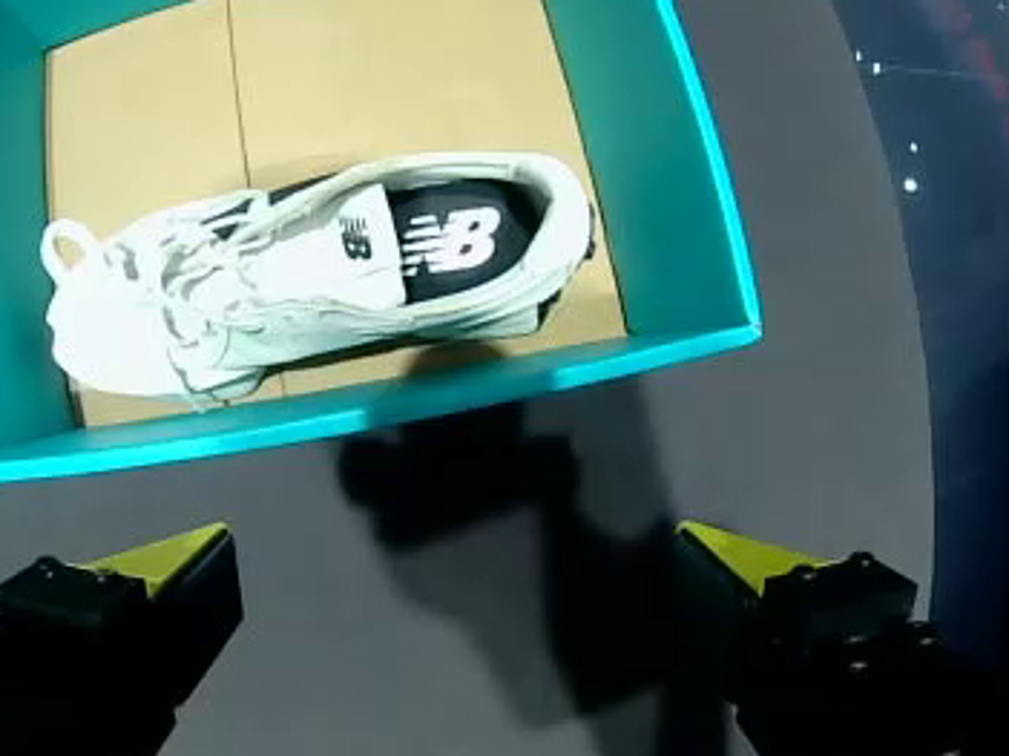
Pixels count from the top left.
With 12 o'clock as straight ahead, which is closer to the direction of the white tongue for a viewer in front of the camera looking back at it: 3 o'clock or 9 o'clock? Answer: 3 o'clock
To centre the shoebox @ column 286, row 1 by trimming the frame, which side should I trim, right or left? Answer: Right
